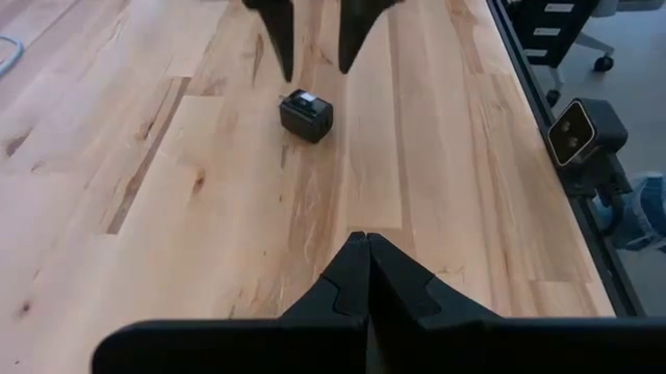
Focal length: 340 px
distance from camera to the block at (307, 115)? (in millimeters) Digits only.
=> 300
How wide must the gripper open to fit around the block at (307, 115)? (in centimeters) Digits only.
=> 5.2
